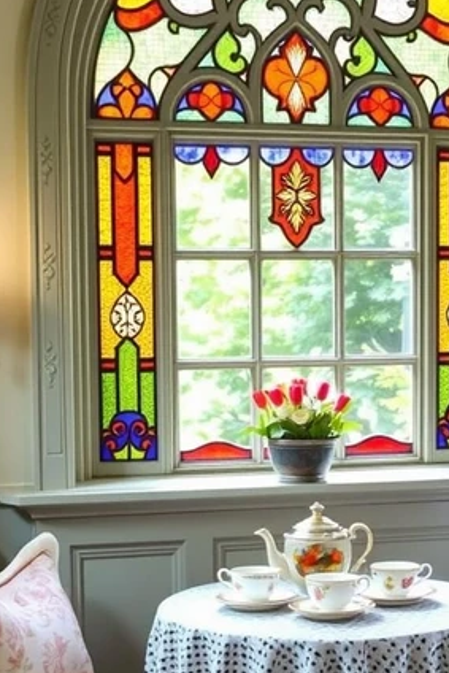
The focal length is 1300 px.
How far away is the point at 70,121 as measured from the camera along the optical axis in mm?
3300

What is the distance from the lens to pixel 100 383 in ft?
11.2

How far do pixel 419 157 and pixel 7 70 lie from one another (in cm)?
112

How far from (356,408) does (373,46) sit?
980 mm

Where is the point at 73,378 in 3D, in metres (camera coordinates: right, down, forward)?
(-0.38, 0.11, 3.30)

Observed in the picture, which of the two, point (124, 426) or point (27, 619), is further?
point (124, 426)

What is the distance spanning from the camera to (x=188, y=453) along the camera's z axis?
3475mm

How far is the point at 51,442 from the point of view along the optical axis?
10.7ft

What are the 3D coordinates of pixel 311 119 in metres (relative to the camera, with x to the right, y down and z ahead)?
(0.24, -0.58, 3.54)

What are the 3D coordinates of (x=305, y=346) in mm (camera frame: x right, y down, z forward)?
(221, 29, 3545)

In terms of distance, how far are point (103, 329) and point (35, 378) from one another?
0.83 ft

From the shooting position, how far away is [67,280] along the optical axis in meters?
3.28

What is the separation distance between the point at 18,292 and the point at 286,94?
2.96ft

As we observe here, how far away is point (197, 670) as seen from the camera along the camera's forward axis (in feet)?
8.48

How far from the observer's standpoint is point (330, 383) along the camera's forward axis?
3.57 m

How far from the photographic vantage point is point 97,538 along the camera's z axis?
10.7 ft

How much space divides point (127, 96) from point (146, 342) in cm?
64

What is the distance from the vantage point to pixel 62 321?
328 centimetres

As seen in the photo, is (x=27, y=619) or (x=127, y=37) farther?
(x=127, y=37)

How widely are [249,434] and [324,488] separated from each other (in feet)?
0.78
